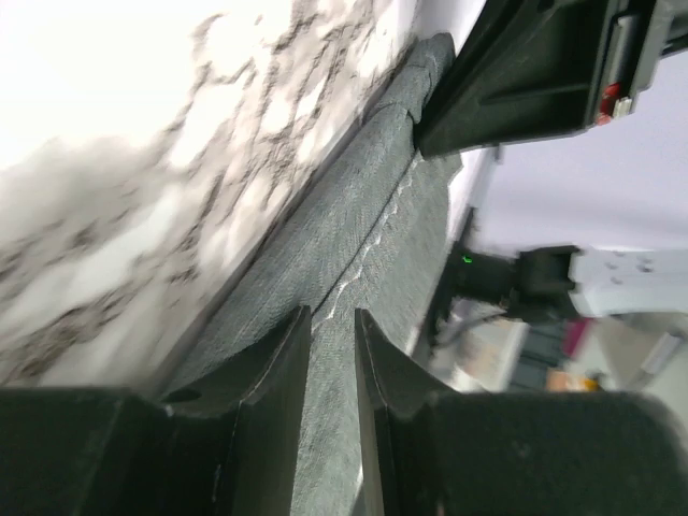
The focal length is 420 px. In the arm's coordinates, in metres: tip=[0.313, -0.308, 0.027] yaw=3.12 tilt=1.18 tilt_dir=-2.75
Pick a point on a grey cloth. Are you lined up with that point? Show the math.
Grey cloth: pixel (363, 241)
Going straight down, the gripper lands at: (311, 311)
Gap right in the picture ≈ 0.046 m
Gap up in the picture ≈ 0.008 m
Picture right, in the arm's axes = (cos(yaw), sin(yaw)) = (cos(3.12), sin(3.12)) = (-1.000, 0.022)
Picture up, in the arm's axes = (-sin(yaw), cos(yaw)) = (-0.022, -1.000)
Move = gap right * picture right + gap up * picture up = 0.046 * (-1.000, 0.022) + 0.008 * (-0.022, -1.000) = (-0.046, -0.007) m
New position = tip + move = (0.313, -0.308) + (-0.046, -0.007) = (0.267, -0.315) m
Distance to move = sqrt((-0.046)^2 + (-0.007)^2) = 0.047 m
Lined up (within 0.02 m)? 0.047 >= 0.02, so no
